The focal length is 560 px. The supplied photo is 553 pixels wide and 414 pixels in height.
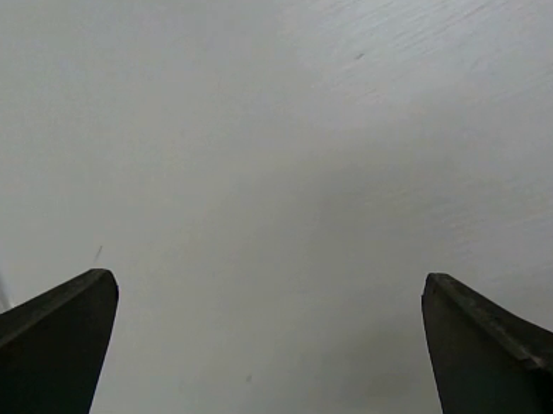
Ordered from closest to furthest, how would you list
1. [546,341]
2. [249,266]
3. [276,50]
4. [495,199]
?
[546,341], [495,199], [276,50], [249,266]

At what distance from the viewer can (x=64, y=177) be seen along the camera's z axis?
38.9 centimetres

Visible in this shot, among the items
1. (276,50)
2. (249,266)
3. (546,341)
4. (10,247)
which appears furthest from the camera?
(10,247)

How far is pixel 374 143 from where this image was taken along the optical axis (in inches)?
12.89

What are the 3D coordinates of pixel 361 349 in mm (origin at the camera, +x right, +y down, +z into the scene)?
(53, 90, 346)

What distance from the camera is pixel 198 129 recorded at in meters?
0.356

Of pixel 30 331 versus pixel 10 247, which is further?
pixel 10 247

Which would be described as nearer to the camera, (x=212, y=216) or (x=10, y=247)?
(x=212, y=216)

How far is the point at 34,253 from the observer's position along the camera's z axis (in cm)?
40.5

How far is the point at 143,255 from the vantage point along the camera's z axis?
1.247ft

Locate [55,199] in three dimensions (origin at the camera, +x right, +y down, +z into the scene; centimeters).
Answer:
(-15.5, -0.5, 39.3)

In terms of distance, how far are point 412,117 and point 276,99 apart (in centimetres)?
8.2

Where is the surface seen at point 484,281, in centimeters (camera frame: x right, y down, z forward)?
(12.1, 4.4, 31.9)

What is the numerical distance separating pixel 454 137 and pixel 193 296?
0.640ft

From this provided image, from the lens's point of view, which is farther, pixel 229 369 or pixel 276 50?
pixel 229 369

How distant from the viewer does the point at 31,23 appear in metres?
0.376

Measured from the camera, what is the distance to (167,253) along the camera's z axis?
1.229 feet

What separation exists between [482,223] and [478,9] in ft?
0.390

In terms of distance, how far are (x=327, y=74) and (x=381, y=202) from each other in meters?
0.082

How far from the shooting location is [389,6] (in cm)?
31.4

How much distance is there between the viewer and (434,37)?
311 millimetres

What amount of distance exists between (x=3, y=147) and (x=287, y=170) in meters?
0.209

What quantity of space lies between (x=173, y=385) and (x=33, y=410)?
297mm
